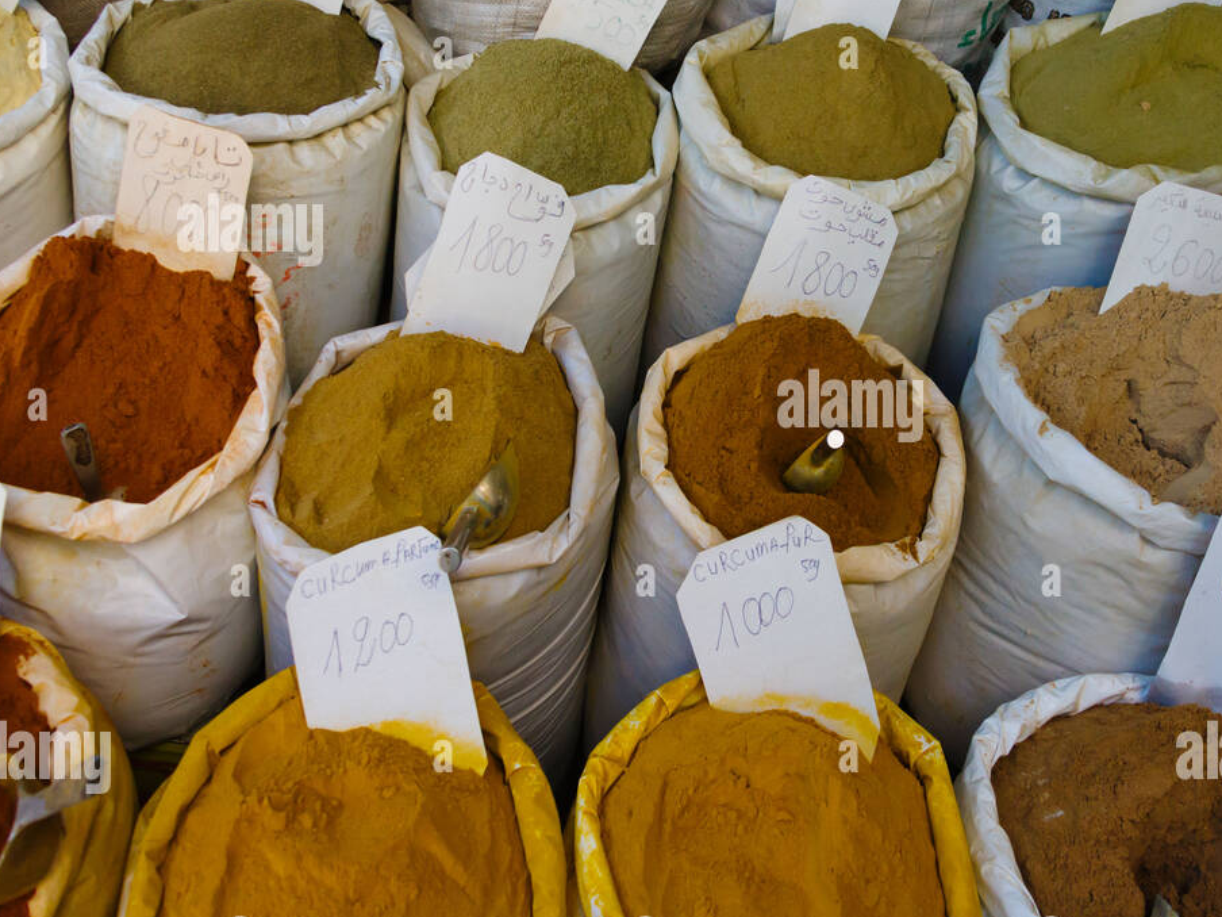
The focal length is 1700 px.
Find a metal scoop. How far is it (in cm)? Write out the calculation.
Pixel: (481, 511)
Endpoints: (444, 571), (517, 459)
Size in pixels = √((517 − 444)² + (571 − 459)²) = 134 px
Actual size ≈ 12.6 cm
Distance = focal length × actual size / size in pixels = 1700 × 12.6 / 134 = 159.9 cm
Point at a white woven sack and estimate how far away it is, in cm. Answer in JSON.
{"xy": [1060, 530], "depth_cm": 177.8}
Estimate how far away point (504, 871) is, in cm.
145.1
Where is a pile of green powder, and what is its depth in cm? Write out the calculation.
Pixel: (426, 438)
Endpoints: (277, 484), (573, 401)
Size in pixels = √((573 − 277)² + (484 − 401)²) = 307 px
Actual size ≈ 29.3 cm
Distance = focal length × actual size / size in pixels = 1700 × 29.3 / 307 = 162.2 cm
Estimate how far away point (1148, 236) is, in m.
1.942
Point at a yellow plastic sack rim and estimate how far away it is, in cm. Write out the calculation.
Pixel: (230, 731)
Endpoints: (131, 840), (561, 840)
Size in pixels = 561 − 131 = 430 px
Actual size ≈ 36.4 cm
Distance = focal length × actual size / size in pixels = 1700 × 36.4 / 430 = 143.9 cm
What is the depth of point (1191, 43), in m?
2.133
